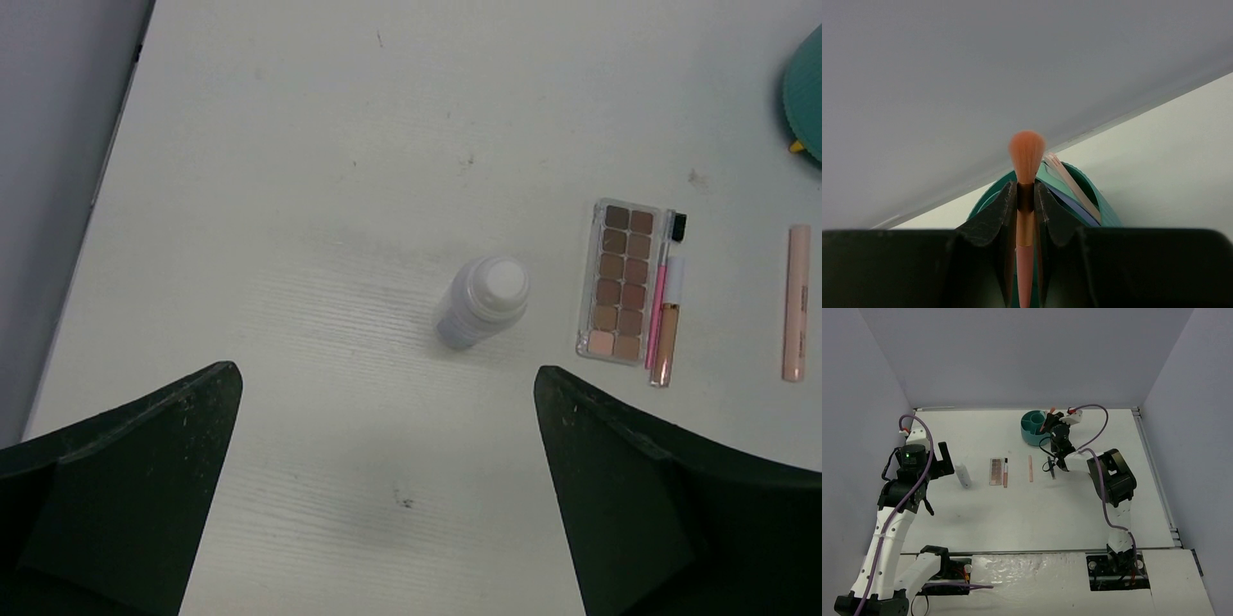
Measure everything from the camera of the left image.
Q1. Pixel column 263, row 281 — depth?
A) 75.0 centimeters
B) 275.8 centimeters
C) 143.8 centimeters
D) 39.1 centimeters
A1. D) 39.1 centimeters

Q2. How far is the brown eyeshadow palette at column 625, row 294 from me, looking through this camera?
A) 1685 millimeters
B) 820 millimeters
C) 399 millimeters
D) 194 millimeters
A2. C) 399 millimeters

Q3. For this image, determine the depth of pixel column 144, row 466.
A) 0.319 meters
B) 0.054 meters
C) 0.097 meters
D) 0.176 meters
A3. C) 0.097 meters

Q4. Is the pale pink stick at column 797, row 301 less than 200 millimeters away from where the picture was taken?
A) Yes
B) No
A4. B) No

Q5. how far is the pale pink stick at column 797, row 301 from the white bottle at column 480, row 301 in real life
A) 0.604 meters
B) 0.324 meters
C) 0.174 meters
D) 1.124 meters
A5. B) 0.324 meters

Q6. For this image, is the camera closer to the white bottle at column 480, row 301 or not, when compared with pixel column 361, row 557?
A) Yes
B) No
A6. A) Yes

